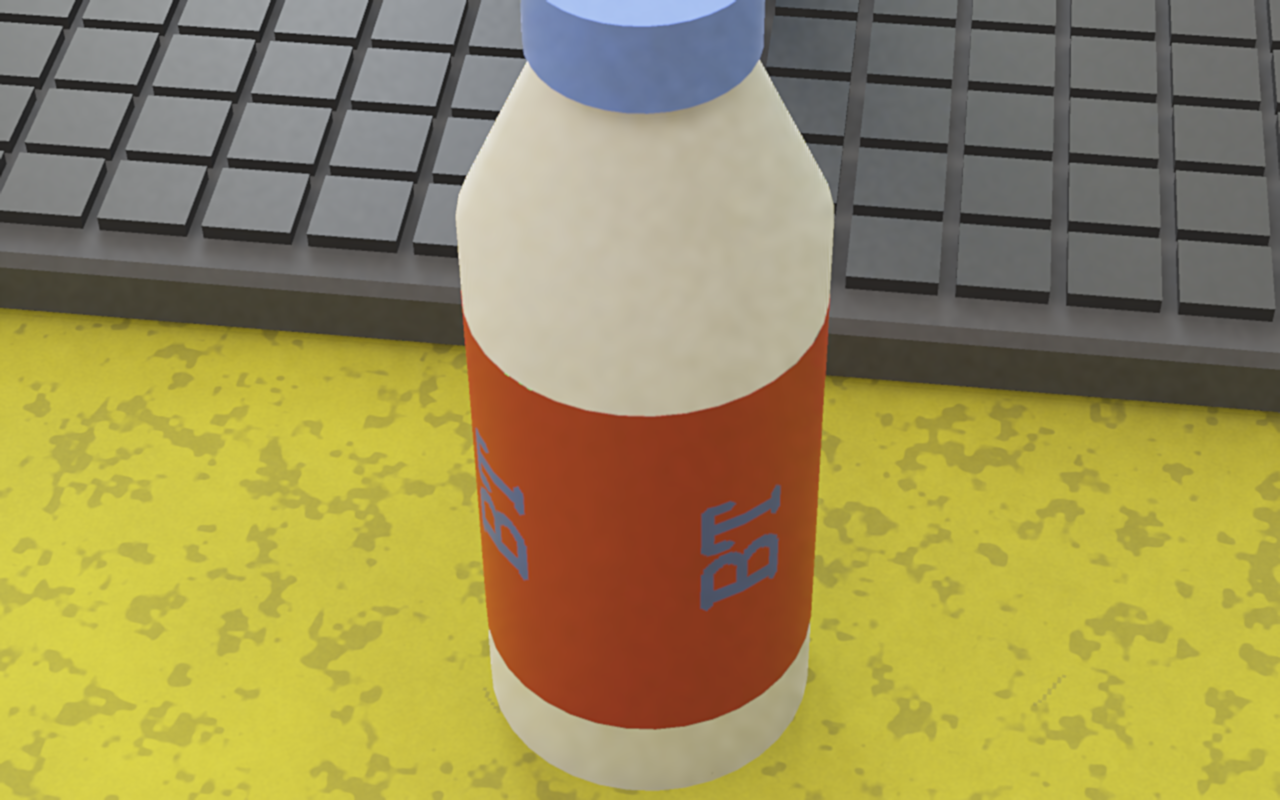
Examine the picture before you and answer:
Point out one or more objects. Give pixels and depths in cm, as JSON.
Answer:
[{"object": "bottle", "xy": [646, 389], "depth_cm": 32.8}]

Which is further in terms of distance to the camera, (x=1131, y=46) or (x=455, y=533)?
(x=1131, y=46)

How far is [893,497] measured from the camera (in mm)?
430

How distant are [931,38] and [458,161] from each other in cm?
9.6

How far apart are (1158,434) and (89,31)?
21.7 centimetres

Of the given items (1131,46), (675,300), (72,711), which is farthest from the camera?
(1131,46)

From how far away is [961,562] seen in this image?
420 millimetres

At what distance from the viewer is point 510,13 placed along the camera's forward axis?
1.634 feet

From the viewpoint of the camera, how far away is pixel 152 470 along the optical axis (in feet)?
1.43

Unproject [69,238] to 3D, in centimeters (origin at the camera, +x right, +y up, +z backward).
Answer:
(-10.1, 2.9, -45.7)

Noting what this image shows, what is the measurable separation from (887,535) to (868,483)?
0.01m

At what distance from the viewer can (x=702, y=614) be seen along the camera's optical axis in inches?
14.20

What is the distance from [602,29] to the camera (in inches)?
11.84

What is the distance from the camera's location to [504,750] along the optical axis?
15.50 inches

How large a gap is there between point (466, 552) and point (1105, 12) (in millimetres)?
172

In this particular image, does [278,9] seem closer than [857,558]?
No

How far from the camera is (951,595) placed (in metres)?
0.41

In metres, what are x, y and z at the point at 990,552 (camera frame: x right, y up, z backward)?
(0.057, -0.025, -0.421)
